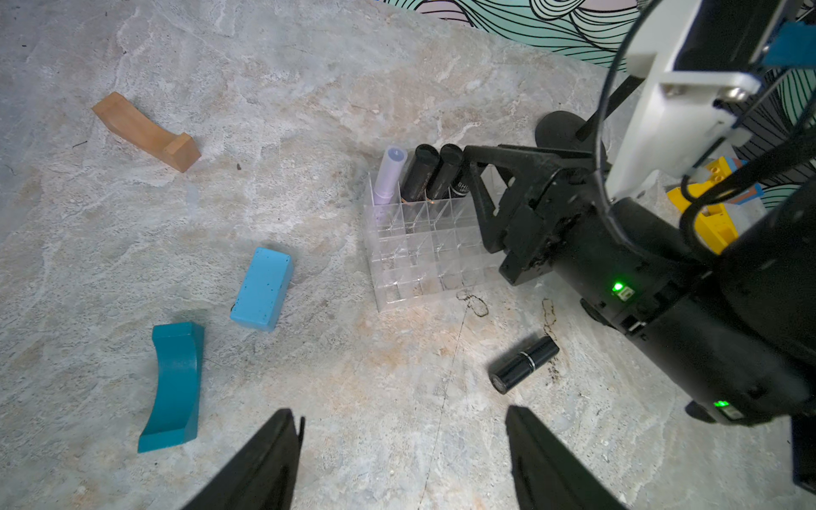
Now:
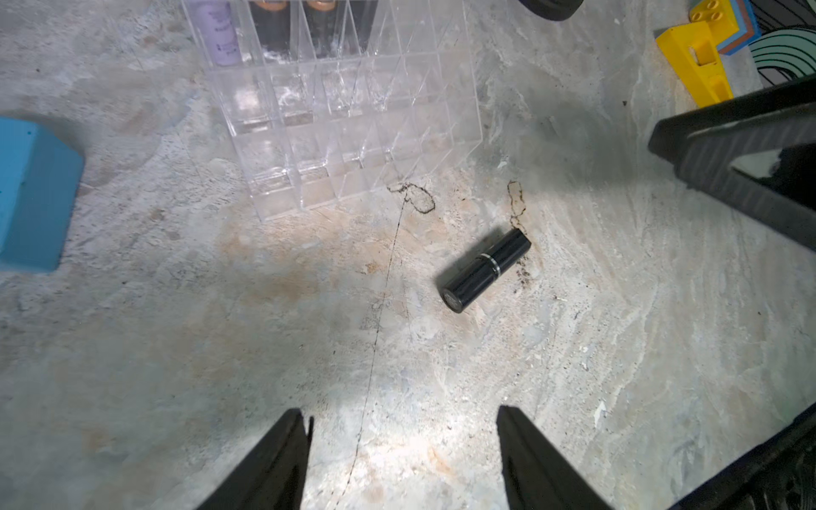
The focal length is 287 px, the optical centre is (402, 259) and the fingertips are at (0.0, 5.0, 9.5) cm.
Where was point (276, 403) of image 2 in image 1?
[377, 437]
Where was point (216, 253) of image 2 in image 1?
[352, 330]
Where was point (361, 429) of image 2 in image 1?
[429, 469]
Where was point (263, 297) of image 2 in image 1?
[376, 362]
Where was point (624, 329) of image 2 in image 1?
[643, 432]
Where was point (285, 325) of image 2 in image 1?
[387, 383]
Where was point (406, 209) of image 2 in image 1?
[468, 312]
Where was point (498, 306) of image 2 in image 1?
[532, 394]
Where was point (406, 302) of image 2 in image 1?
[465, 380]
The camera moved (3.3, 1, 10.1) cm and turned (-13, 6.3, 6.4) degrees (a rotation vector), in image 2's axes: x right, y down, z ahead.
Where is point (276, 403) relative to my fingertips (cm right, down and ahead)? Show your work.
Same point in image 1: (377, 437)
Lens distortion: small
Without the rotation = (377, 437) rotated by (13, -6.3, -6.4) degrees = (364, 361)
Disparity in x = 364 - 276 = 88 px
Pixels from centre = 364 - 402 = -38 px
Depth = (focal length * move right - pixels from centre * move ahead) / disparity = (287 * 3.3 - (-38) * 10.1) / 88 = (947.1 - (-383.8)) / 88 = 1330.9 / 88 = 15.1 cm
Right of the camera ≈ -6.7 cm
Down from the camera ≈ 7.1 cm
Offset = (right, down, depth) - fingertips = (-6.7, 7.1, 15.1) - (0.0, 5.0, 9.5) = (-6.7, 2.1, 5.6) cm
If I closed now, would that point be between the fingertips? no
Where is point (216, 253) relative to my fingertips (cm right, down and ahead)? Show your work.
Same point in image 1: (352, 330)
Lens distortion: small
Without the rotation = (352, 330) rotated by (13, -6.3, -6.4) degrees = (325, 271)
Disparity in x = 325 - 216 = 109 px
Pixels from centre = 325 - 402 = -77 px
Depth = (focal length * move right - pixels from centre * move ahead) / disparity = (287 * 3.3 - (-77) * 10.1) / 109 = (947.1 - (-777.7)) / 109 = 1724.8 / 109 = 15.8 cm
Right of the camera = (x - centre x) * depth / focal length = (216 - 402) * 15.8 / 287 = -10.2 cm
Down from the camera = (y - centre y) * depth / focal length = (253 - 259) * 15.8 / 287 = -0.3 cm
Offset = (right, down, depth) - fingertips = (-10.2, -0.3, 15.8) - (0.0, 5.0, 9.5) = (-10.2, -5.3, 6.3) cm
If I closed now, would that point be between the fingertips? no
